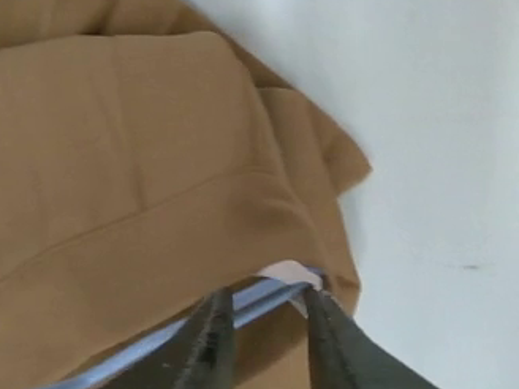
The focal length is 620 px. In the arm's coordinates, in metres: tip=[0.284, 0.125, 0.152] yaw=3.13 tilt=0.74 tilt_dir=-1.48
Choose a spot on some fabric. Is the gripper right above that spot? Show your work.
Fabric: pixel (83, 165)
Spot straight below the gripper: (293, 247)
Offset right in the image ≈ -0.074 m
Offset up in the image ≈ 0.031 m
Image right, in the arm's axes = (cos(yaw), sin(yaw)) = (cos(3.13), sin(3.13)) = (-1.000, 0.012)
Image up, in the arm's axes = (-sin(yaw), cos(yaw)) = (-0.012, -1.000)
Move = offset right * image right + offset up * image up = -0.074 * (-1.000, 0.012) + 0.031 * (-0.012, -1.000) = (0.074, -0.032) m
Target = tip + move = (0.284, 0.125) + (0.074, -0.032) = (0.358, 0.093) m
Distance to move = sqrt(0.074^2 + (-0.032)^2) = 0.081 m
Lined up (within 0.02 m)? 0.081 >= 0.02, so no
